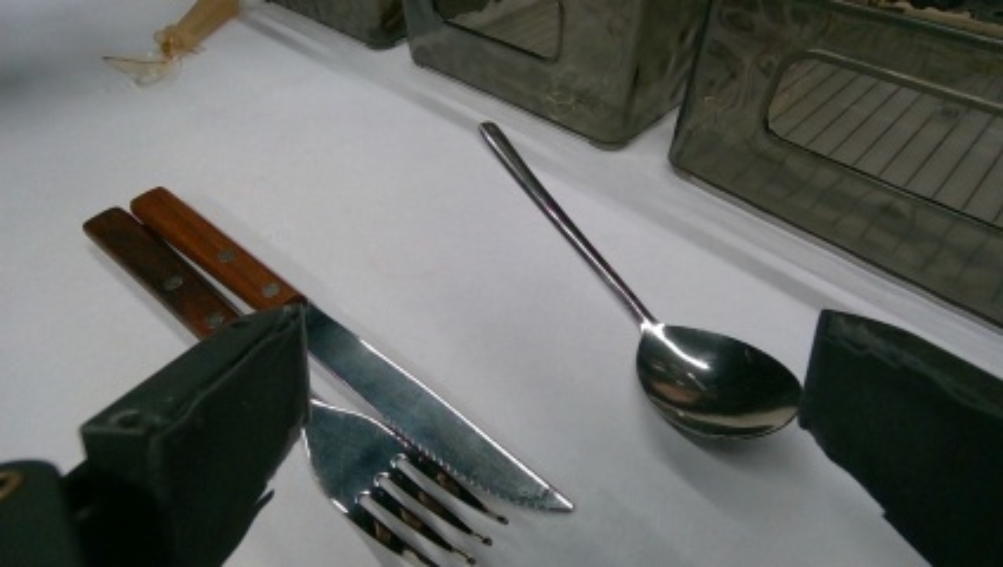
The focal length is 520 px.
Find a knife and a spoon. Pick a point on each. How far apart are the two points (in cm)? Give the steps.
Knife: at (419, 414), depth: about 14.8 cm
Spoon: at (722, 390), depth: about 13.9 cm
Offset across the image: about 8.4 cm
Depth offset = 14.8 - 13.9 = 0.9 cm
Straight-line distance = sqrt(offset across the image^2 + depth offset^2) = sqrt(8.4^2 + 0.9^2) = 8.4 cm
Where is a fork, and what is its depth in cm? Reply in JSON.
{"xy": [367, 464], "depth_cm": 13.8}
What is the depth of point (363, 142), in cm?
24.7
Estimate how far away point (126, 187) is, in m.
0.231
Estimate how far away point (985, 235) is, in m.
0.149
